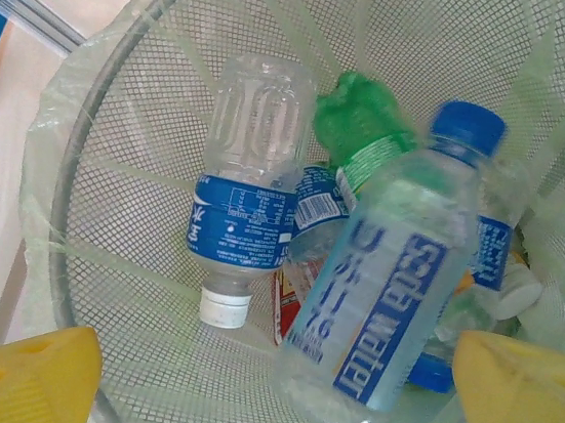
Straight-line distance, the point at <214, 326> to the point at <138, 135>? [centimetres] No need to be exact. 13 cm
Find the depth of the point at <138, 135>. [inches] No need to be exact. 9 in
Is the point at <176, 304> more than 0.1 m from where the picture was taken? yes
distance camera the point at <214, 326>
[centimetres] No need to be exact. 26 cm
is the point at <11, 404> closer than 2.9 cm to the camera no
